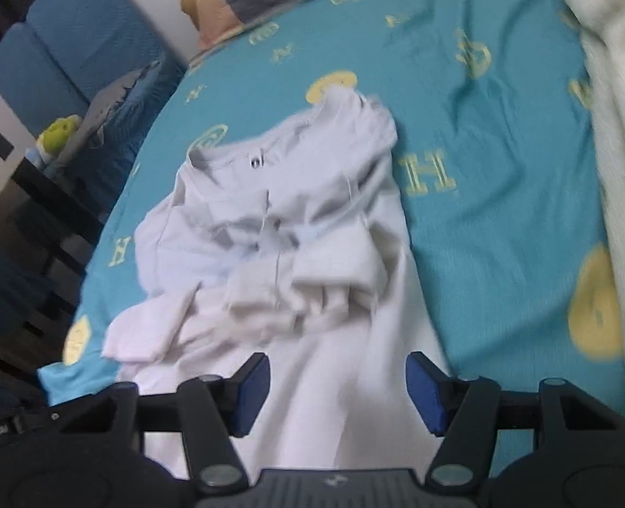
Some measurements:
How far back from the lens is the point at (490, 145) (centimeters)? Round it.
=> It's about 32 centimeters away.
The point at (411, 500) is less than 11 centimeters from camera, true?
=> yes
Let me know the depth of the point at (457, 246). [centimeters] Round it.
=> I'd say 27 centimeters.
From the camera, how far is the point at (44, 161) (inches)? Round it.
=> 44 inches.
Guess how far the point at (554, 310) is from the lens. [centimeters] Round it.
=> Roughly 20 centimeters from the viewpoint.
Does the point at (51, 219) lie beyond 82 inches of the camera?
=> no
